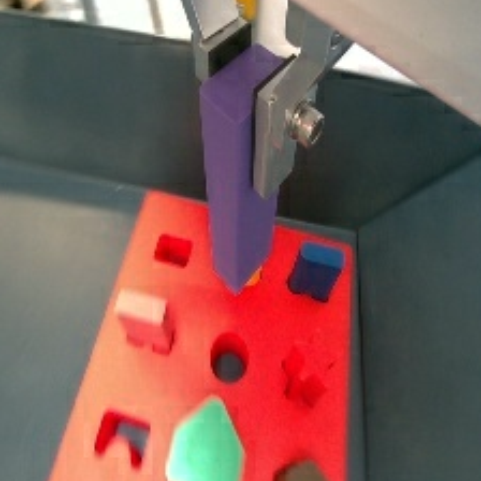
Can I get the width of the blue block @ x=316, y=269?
4.0 cm
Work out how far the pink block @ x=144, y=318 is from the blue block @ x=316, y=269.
15.2 cm
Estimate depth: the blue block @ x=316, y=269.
30.1 cm
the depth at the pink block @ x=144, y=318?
26.6 cm
